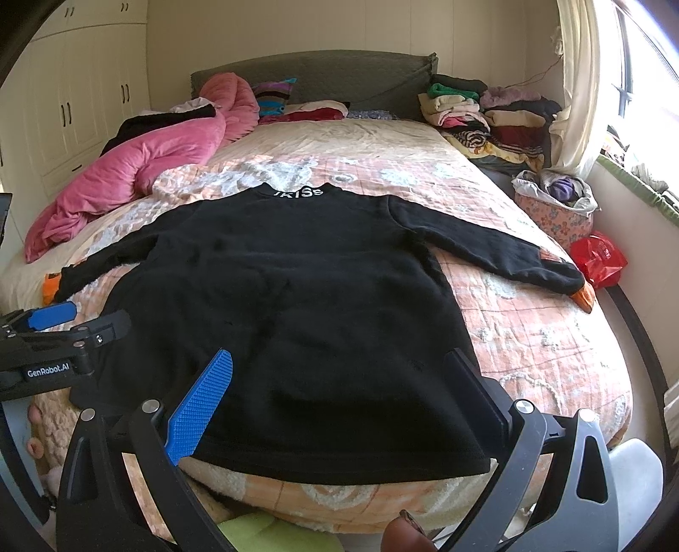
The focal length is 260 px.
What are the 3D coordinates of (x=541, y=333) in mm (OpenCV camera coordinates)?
(234, 63, 228)

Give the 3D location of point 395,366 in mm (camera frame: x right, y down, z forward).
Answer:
(49, 73, 208)

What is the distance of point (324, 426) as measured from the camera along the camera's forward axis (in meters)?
0.176

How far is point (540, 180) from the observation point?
3.573 feet

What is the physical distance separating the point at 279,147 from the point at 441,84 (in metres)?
1.260

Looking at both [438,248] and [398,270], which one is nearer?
[398,270]

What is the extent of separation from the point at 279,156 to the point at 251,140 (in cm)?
48.1

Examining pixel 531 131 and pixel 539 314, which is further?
pixel 531 131

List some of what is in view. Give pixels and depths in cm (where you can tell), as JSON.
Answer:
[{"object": "red bag", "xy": [599, 259]}, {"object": "headboard", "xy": [314, 77], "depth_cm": 157.4}, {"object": "black long-sleeved sweater", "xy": [289, 314], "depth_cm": 24.9}]

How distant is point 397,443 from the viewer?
164mm

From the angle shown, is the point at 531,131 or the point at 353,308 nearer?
the point at 353,308

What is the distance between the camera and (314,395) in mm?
194

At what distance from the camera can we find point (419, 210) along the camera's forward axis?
1.380ft

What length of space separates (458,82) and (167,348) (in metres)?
1.976

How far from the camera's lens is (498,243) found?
0.348 meters

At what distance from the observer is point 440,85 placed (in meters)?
1.270

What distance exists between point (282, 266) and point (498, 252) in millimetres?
302

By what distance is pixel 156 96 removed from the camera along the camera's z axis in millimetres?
1762
